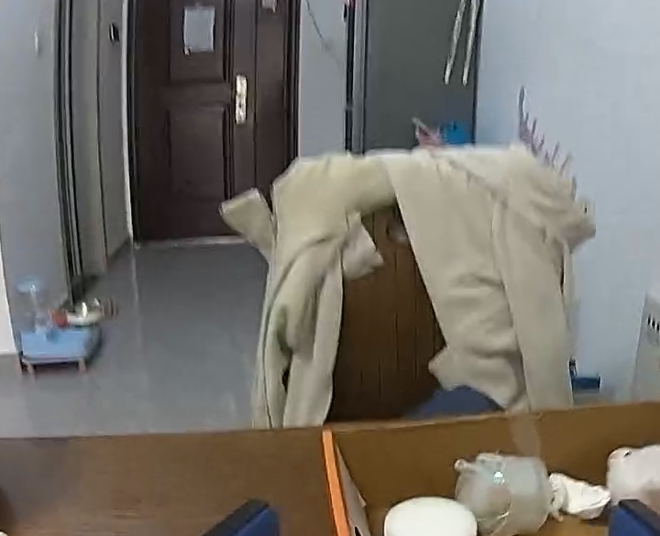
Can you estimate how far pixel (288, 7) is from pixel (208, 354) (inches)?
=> Best guess: 106.1 in.
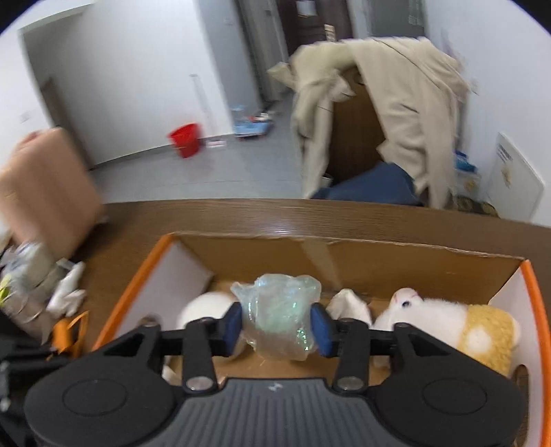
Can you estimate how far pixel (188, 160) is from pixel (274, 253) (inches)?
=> Best guess: 102.6 in.
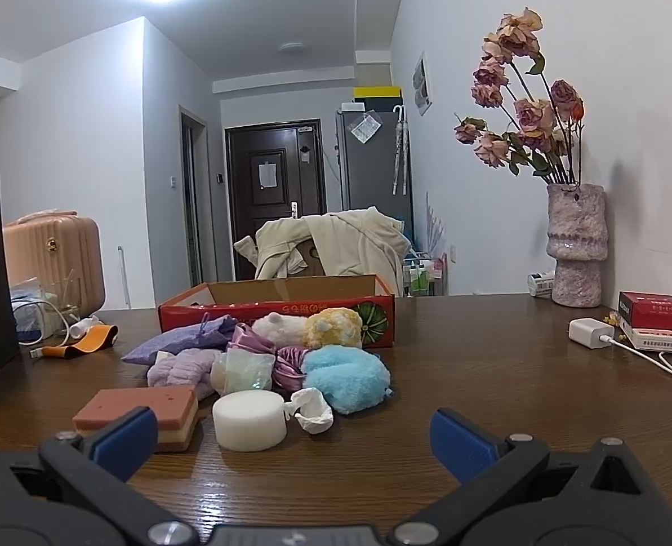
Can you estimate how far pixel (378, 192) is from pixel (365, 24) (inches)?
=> Best guess: 59.1 in.
